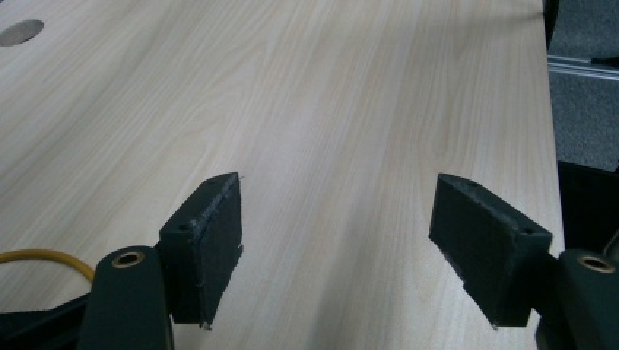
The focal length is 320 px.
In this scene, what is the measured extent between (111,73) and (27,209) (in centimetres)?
13.8

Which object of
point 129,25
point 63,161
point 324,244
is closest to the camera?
point 324,244

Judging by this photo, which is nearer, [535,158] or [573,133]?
[535,158]

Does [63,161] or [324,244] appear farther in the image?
[63,161]

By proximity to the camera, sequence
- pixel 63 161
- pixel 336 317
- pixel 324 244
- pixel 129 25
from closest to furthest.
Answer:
pixel 336 317 → pixel 324 244 → pixel 63 161 → pixel 129 25

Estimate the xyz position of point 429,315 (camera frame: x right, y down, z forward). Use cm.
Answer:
(6.1, 7.1, 16.0)

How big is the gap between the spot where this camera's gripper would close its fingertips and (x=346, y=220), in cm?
8.2

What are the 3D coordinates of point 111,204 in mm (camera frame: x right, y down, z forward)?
(-133, 20, 211)

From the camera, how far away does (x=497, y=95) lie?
0.777ft

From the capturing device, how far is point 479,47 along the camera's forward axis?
268mm

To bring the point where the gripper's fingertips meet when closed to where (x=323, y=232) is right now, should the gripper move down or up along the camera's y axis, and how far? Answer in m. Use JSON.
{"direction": "down", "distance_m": 0.027}

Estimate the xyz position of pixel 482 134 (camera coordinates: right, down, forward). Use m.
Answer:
(0.120, -0.028, 0.218)

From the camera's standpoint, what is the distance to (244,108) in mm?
250

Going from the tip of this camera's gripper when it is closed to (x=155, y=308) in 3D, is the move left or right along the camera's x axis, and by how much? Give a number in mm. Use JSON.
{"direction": "left", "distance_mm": 37}

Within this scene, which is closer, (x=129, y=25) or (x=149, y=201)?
(x=149, y=201)

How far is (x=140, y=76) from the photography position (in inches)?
11.11

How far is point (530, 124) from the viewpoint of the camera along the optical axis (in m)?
0.22

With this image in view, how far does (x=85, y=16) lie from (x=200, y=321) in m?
0.41

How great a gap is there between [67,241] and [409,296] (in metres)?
0.21

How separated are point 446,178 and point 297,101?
17.0cm

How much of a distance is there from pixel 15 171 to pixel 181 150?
127mm

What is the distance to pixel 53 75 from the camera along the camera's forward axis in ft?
0.97

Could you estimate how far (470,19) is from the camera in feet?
0.95

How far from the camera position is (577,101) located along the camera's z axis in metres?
1.08

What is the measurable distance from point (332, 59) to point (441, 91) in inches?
3.72

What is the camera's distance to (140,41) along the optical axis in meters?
0.31

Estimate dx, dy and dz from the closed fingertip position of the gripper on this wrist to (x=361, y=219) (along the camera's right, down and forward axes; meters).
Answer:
(0.022, 0.019, 0.078)
